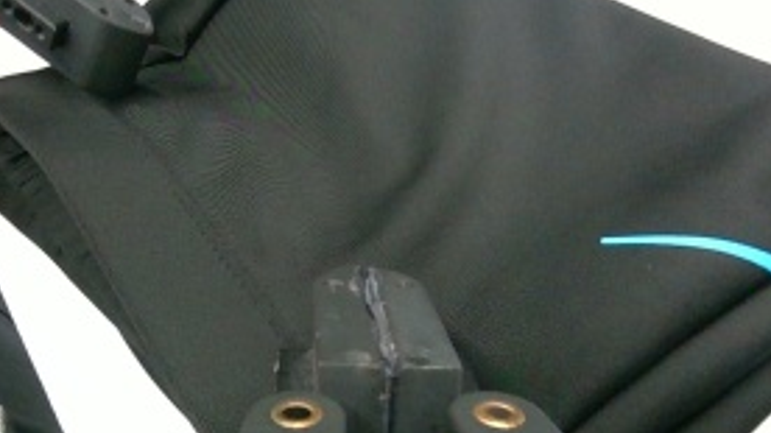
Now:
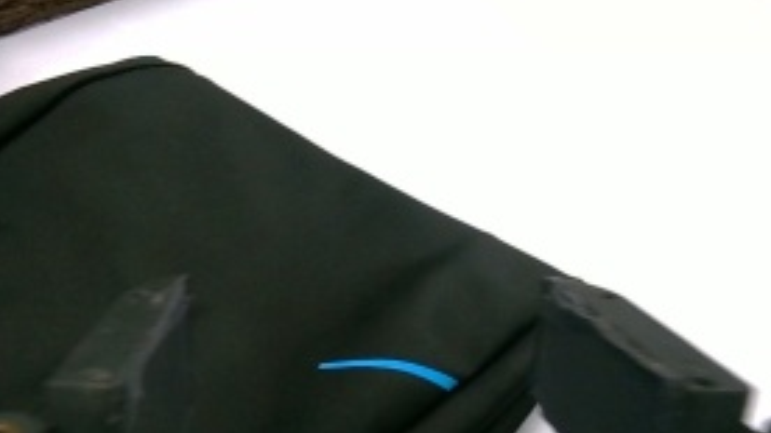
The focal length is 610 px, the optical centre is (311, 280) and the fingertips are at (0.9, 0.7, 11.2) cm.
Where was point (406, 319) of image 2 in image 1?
[716, 189]
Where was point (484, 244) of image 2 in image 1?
out of view
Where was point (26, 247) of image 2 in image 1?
[262, 108]
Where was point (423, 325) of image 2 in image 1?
[739, 195]
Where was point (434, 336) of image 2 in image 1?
[755, 209]
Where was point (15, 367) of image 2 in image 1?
[279, 247]
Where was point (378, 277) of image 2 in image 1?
[671, 136]
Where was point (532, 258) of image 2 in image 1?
out of view
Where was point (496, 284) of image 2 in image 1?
out of view
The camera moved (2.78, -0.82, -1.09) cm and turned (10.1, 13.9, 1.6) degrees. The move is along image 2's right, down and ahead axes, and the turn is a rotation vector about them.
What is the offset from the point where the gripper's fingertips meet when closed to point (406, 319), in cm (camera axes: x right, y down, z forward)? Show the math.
Same point in image 1: (716, 189)
Lens distortion: small
Without the rotation = (716, 189) rotated by (-10.1, -13.9, -1.6) degrees = (525, 294)
Shift in x = 525 − 406 = 119 px
Pixels from centre = 525 − 311 = 214 px
Depth = (focal length × move right − pixels from centre × move ahead) ÷ shift = (610 × 2.78 − 214 × (-1.09)) ÷ 119 = (1695.8 − (-233.26)) ÷ 119 = 1929.06 ÷ 119 = 16.2 cm
Right of the camera = (x − centre x) × depth ÷ focal length = (406 − 311) × 16.2 ÷ 610 = 2.5 cm
Down from the camera = (y − centre y) × depth ÷ focal length = (319 − 280) × 16.2 ÷ 610 = 1.0 cm
From the fingertips = (right, down, depth) − fingertips = (2.5, 1.0, 16.2) − (0.9, 0.7, 11.2) = (1.6, 0.3, 5.0) cm
Between the fingers? no
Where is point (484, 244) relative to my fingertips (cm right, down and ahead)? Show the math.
Same point in image 1: out of view, so can't triangulate
Depth ≈ 18.4 cm
Right of the camera = (x − centre x) × depth ÷ focal length = (484 − 311) × 18.4 ÷ 610 = 5.2 cm
Down from the camera = (y − centre y) × depth ÷ focal length = (244 − 280) × 18.4 ÷ 610 = -1.1 cm
From the fingertips = (right, down, depth) − fingertips = (5.2, -1.1, 18.4) − (0.9, 0.7, 11.2) = (4.3, -1.8, 7.2) cm
Between the fingers? no
